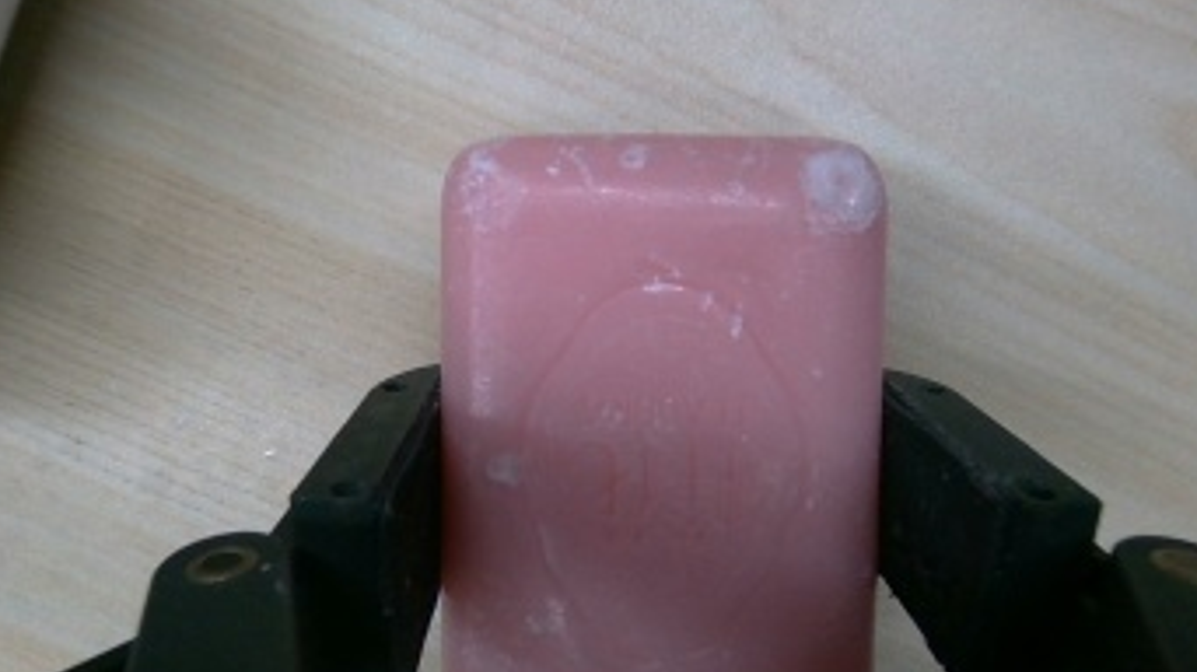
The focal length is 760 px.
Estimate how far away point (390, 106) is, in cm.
11.9
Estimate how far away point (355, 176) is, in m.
0.120
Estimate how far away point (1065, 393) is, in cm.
11.7
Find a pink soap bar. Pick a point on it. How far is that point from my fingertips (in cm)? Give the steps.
Where the fingertips would meet: pixel (647, 418), depth ≈ 11.2 cm
Pink soap bar: pixel (663, 260), depth ≈ 7.8 cm
Forward = object depth − fingertip depth = 7.8 − 11.2 = -3.4 cm
Right of the fingertips ≈ -0.1 cm
Down from the fingertips ≈ -1.8 cm
Total distance = √(forward² + right² + down²) = √((-3.4)² + (-0.1)² + (-1.8)²) = 3.8 cm
